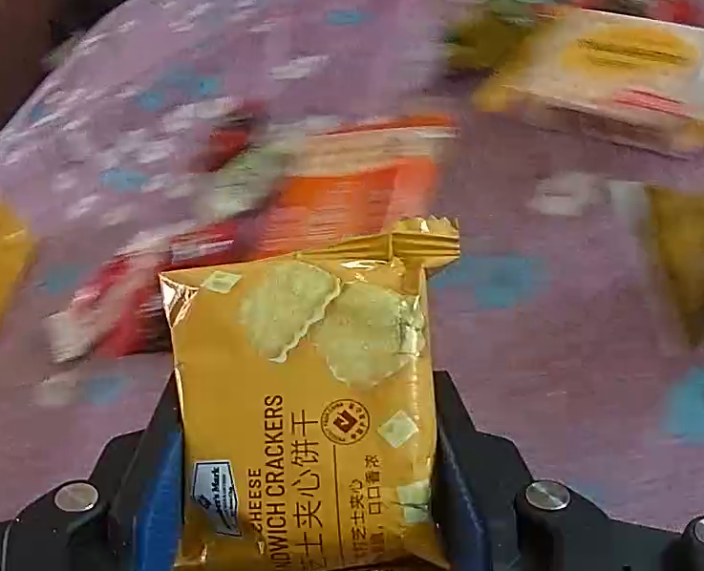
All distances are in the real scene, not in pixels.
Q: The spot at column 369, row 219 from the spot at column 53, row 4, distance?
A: 70.4 inches
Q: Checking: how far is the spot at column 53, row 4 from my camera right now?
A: 58.8 inches
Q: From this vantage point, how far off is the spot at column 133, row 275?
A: 10.3 inches
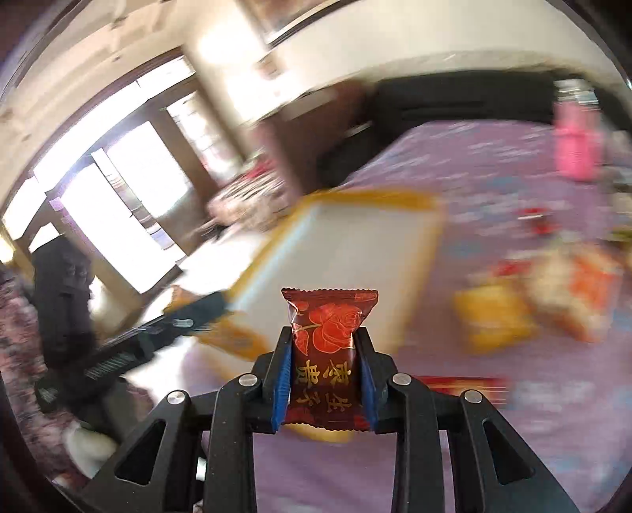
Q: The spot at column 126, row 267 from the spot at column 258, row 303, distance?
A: 115.6 inches
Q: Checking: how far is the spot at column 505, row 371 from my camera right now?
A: 6.0 inches
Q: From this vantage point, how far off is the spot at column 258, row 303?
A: 13.2 inches
